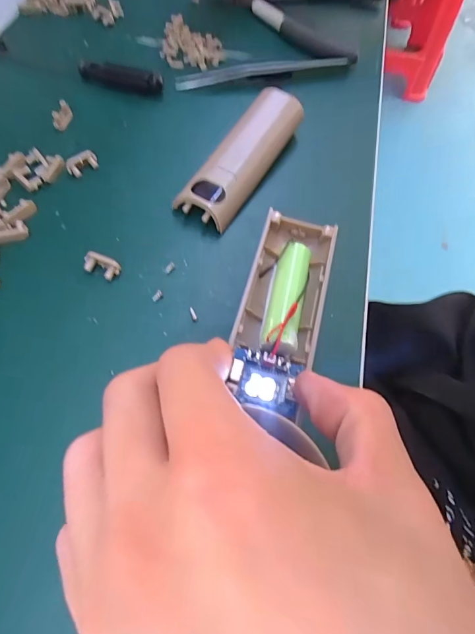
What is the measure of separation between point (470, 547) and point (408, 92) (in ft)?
5.061

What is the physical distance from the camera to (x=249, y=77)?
0.883 ft

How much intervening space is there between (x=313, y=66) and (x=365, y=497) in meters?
0.296

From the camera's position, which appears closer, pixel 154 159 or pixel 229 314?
pixel 229 314

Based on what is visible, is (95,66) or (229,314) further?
(95,66)

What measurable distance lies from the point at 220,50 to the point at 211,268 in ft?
0.661

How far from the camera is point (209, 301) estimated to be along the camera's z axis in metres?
0.196

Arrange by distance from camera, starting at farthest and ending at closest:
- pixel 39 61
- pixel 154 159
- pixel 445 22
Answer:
pixel 445 22 → pixel 39 61 → pixel 154 159

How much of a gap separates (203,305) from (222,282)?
1.8cm

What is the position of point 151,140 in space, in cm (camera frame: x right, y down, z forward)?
(-5.8, -11.9, 24.6)

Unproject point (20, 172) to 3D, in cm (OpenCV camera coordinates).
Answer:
(-13.0, -8.6, 21.5)

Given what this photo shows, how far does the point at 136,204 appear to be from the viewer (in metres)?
0.223

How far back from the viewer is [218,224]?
21.1cm

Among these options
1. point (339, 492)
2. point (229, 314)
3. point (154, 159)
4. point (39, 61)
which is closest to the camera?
point (339, 492)

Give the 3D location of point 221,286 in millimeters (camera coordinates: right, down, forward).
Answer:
(-9, -17, 201)

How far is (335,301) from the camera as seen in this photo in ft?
0.666

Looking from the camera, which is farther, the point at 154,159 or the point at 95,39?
the point at 95,39

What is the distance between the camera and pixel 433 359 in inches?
12.29

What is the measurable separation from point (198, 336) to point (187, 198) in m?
0.080

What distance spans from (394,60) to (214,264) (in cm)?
143.6

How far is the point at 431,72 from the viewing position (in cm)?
134.3

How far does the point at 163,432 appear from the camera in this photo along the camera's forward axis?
0.310ft

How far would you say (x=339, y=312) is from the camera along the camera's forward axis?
20.0 cm
